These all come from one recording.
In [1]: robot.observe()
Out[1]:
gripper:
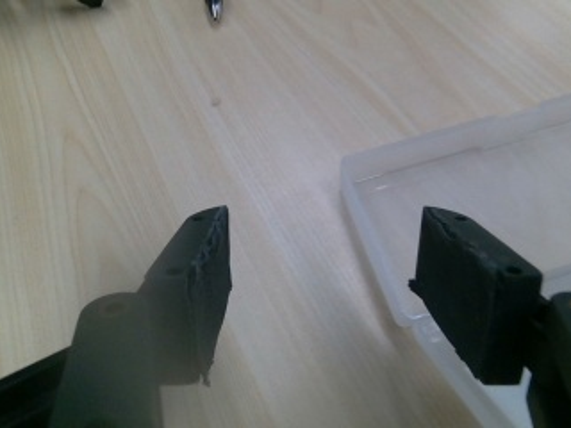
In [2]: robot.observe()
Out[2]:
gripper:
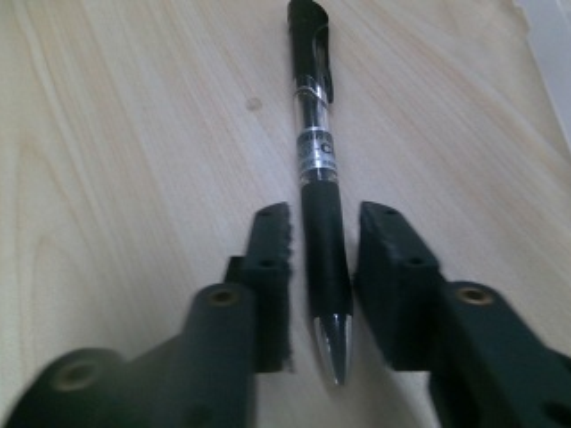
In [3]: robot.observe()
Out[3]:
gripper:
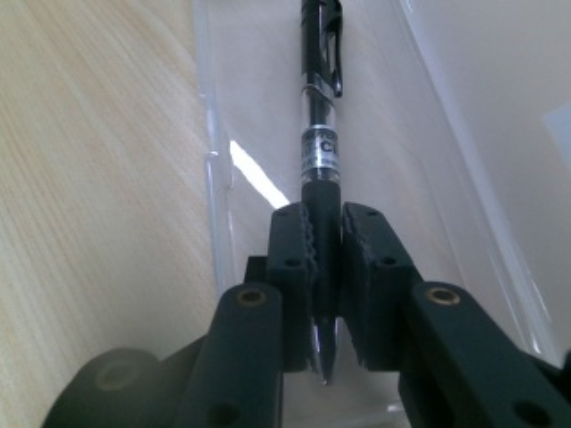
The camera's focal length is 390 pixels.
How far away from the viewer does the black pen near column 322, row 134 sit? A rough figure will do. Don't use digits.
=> Four inches.
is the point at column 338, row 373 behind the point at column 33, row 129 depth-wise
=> No.
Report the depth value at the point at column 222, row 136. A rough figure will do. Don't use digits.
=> Five inches.
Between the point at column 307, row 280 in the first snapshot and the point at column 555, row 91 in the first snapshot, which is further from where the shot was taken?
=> The point at column 555, row 91 in the first snapshot.
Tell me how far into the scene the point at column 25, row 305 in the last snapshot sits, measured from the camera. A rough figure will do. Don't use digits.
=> Four inches.
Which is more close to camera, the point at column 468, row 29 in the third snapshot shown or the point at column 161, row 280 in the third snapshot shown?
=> The point at column 161, row 280 in the third snapshot shown.
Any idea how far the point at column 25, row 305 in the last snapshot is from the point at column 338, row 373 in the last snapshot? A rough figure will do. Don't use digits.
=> Four inches.
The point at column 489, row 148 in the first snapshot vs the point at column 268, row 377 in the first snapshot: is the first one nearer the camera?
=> No.
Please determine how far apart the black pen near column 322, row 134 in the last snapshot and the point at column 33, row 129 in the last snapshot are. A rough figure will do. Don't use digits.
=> Four inches.
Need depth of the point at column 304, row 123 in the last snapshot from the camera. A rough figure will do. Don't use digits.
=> Five inches.
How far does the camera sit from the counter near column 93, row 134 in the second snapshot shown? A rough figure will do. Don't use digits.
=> Five inches.
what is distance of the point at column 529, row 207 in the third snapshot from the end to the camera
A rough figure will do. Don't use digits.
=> Seven inches.
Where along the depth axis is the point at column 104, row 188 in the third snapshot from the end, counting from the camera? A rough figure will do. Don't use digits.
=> Seven inches.
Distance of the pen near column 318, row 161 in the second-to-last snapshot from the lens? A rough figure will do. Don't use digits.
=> Four inches.
